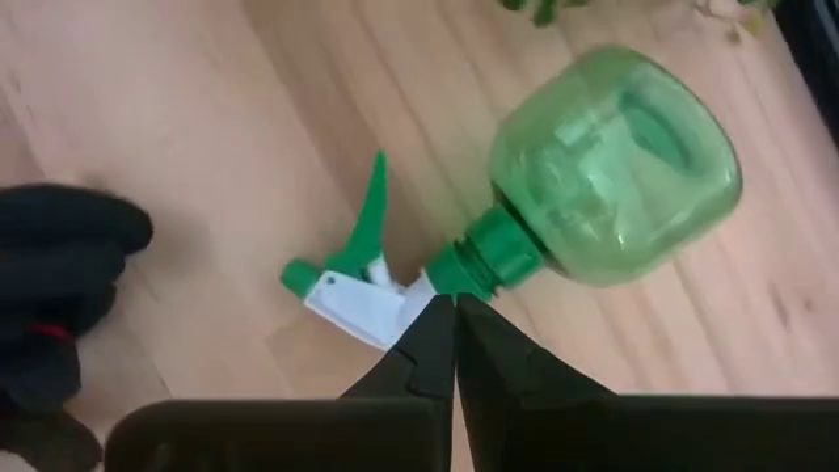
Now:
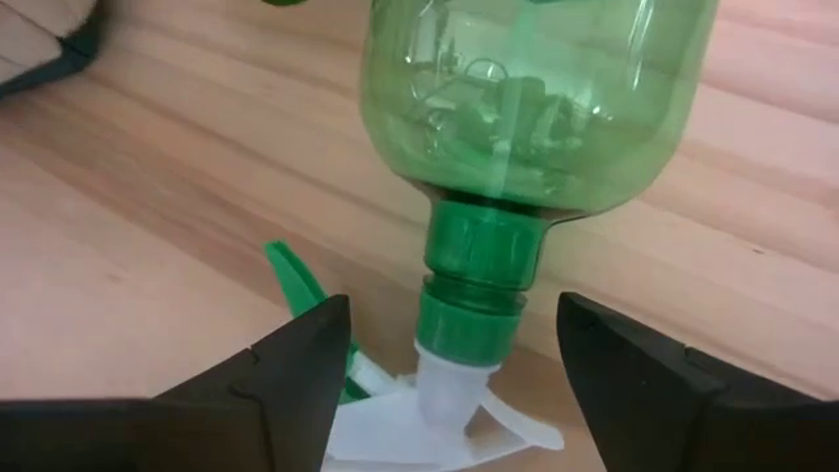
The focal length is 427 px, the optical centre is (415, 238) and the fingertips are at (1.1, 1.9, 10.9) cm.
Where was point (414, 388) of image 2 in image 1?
[401, 295]
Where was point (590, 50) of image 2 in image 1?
[643, 210]
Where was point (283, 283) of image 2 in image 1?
[369, 193]
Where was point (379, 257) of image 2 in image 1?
[422, 200]
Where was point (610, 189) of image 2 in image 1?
[589, 274]
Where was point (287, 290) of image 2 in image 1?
[369, 200]
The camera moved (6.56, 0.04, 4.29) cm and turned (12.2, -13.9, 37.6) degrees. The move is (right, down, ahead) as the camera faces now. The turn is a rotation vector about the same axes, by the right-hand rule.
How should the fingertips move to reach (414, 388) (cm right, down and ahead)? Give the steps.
In image 1: (401, 295)
Lens distortion: small
Without the rotation = (401, 295) rotated by (-12.2, 13.9, -37.6) degrees = (573, 350)
Parallax in x = 573 - 414 = 159 px
Pixels from centre = 573 - 415 = 158 px
Depth = (focal length × move right - pixels from centre × move ahead) / parallax = (427 × 6.56 - 158 × 4.29) / 159 = (2801.12 - 677.82) / 159 = 2123.3 / 159 = 13.4 cm
Right of the camera = (x - centre x) × depth / focal length = (414 - 415) × 13.4 / 427 = 0.0 cm
Down from the camera = (y - centre y) × depth / focal length = (388 - 238) × 13.4 / 427 = 4.7 cm
From the fingertips = (right, down, depth) - fingertips = (0.0, 4.7, 13.4) - (1.1, 1.9, 10.9) = (-1.1, 2.8, 2.5) cm
Is that point where the fingertips would close? no
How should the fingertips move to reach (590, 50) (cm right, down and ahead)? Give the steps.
In image 1: (643, 210)
Lens distortion: small
Without the rotation = (643, 210) rotated by (-12.2, 13.9, -37.6) degrees = (733, 110)
Parallax in x = 733 - 590 = 143 px
Pixels from centre = 733 - 415 = 318 px
Depth = (focal length × move right - pixels from centre × move ahead) / parallax = (427 × 6.56 - 318 × 4.29) / 143 = (2801.12 - 1364.22) / 143 = 1436.9 / 143 = 10.0 cm
Right of the camera = (x - centre x) × depth / focal length = (590 - 415) × 10.0 / 427 = 4.1 cm
Down from the camera = (y - centre y) × depth / focal length = (50 - 238) × 10.0 / 427 = -4.4 cm
From the fingertips = (right, down, depth) - fingertips = (4.1, -4.4, 10.0) - (1.1, 1.9, 10.9) = (3.0, -6.3, -0.9) cm
Is that point where the fingertips would close? no
